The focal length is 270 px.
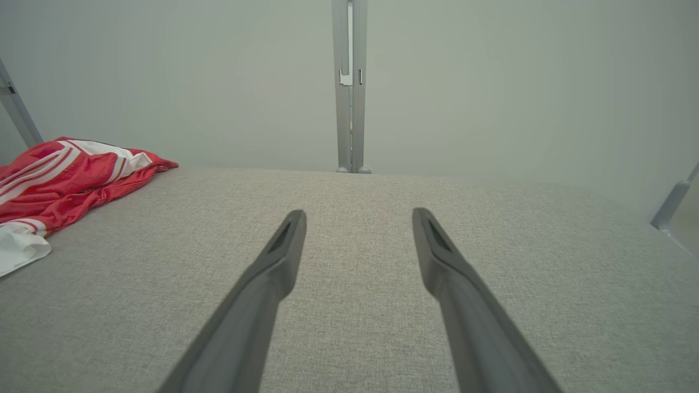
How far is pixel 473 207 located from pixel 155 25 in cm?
85.0

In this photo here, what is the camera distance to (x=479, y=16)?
590mm

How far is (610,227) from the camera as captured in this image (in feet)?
1.09

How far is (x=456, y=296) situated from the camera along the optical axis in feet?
0.24

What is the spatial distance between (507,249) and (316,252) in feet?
0.68

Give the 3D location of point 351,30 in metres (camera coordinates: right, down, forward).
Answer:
(0.009, -0.391, 0.630)

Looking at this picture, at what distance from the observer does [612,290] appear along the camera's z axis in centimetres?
24.3

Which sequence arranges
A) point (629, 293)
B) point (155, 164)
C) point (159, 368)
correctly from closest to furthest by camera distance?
point (159, 368), point (629, 293), point (155, 164)

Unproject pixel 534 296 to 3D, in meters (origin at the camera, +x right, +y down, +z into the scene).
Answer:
(0.169, 0.090, 0.239)

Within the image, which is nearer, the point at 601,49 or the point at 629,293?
the point at 629,293

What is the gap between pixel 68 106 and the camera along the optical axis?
789mm

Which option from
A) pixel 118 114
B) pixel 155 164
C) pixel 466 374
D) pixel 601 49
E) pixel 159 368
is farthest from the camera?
pixel 118 114

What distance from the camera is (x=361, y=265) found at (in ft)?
0.88

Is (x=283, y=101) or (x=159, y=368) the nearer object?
(x=159, y=368)

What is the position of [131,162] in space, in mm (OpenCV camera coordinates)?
(-347, -53, 424)

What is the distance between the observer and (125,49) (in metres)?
0.70

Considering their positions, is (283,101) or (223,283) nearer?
(223,283)

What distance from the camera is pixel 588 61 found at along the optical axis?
1.982ft

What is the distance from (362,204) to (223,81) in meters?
0.59

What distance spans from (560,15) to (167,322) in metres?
0.87

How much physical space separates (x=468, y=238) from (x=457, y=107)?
19.46 inches

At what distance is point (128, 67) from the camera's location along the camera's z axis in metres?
0.72

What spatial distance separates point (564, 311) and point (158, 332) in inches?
13.34
